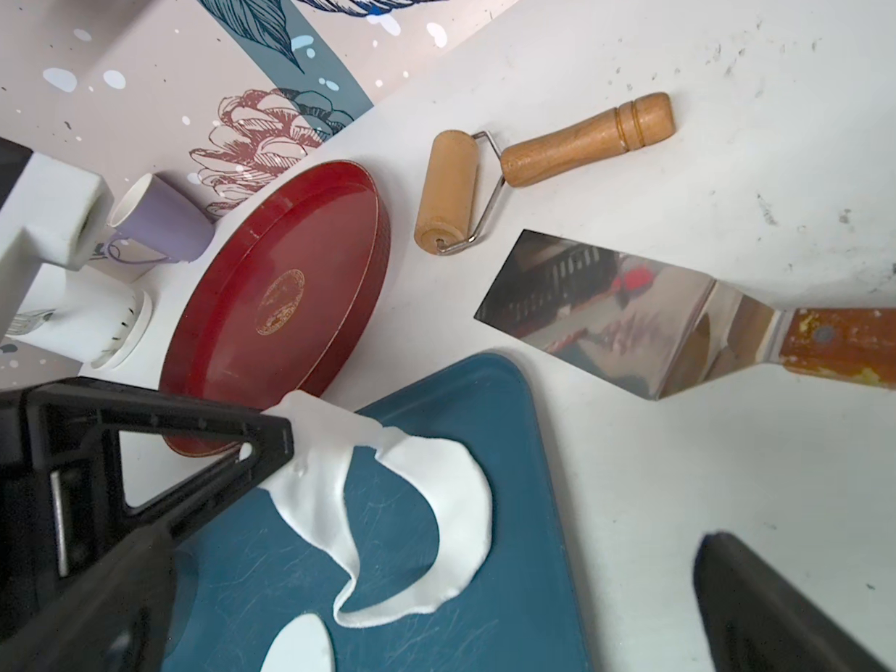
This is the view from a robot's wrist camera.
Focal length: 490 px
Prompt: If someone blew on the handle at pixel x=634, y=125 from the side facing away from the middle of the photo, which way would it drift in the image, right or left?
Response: left

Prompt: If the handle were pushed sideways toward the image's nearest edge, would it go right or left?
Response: right

